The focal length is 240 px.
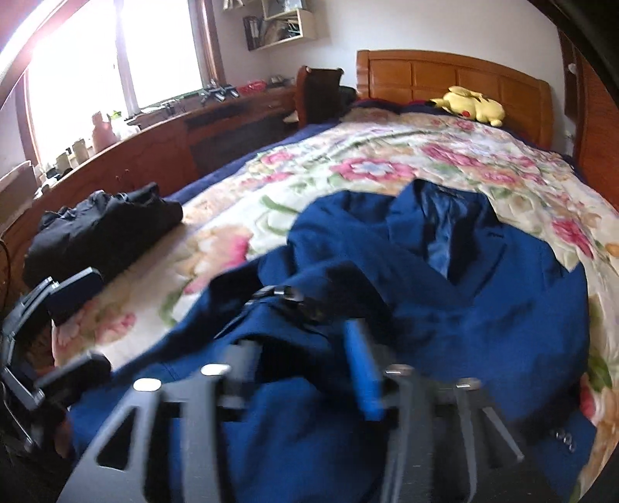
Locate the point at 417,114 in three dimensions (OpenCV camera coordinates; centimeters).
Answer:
(61.2, -83.7, 104.1)

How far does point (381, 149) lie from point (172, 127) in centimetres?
96.7

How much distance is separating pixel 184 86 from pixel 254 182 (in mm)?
1492

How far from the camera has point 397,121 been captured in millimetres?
1041

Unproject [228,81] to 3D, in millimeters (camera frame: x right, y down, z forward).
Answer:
(-626, -1420, 1366)

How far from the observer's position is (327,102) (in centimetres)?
117.6

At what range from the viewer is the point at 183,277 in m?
0.311

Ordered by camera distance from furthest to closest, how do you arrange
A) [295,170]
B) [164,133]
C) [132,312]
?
[164,133] → [295,170] → [132,312]

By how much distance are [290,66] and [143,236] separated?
2.014 m

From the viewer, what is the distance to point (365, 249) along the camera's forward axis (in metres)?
0.255

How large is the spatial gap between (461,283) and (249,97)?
1.567 metres

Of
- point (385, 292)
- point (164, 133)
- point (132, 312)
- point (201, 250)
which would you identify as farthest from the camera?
point (164, 133)

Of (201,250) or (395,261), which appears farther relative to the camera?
(201,250)

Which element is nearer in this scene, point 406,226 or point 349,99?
point 406,226

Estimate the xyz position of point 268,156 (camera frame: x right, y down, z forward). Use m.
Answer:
(-0.130, -0.348, 0.713)

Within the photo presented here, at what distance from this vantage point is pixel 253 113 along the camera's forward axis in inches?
50.88

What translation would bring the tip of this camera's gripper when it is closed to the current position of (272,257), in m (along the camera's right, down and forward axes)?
(-0.041, -0.043, 0.133)

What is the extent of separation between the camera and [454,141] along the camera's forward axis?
79.0 centimetres

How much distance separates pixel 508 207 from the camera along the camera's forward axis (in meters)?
0.351

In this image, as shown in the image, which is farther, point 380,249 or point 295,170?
point 295,170

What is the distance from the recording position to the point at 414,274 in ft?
0.763

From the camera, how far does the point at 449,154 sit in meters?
0.636

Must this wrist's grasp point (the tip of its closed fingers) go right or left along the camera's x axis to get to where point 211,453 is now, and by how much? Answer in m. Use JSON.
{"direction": "left", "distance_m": 0.022}

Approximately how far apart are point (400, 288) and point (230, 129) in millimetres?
1394

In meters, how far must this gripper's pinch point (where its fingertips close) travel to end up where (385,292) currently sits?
0.121

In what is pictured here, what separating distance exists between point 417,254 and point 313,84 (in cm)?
118.5

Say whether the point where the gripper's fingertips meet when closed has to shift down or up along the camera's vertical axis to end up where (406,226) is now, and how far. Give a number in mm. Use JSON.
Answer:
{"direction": "up", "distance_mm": 86}
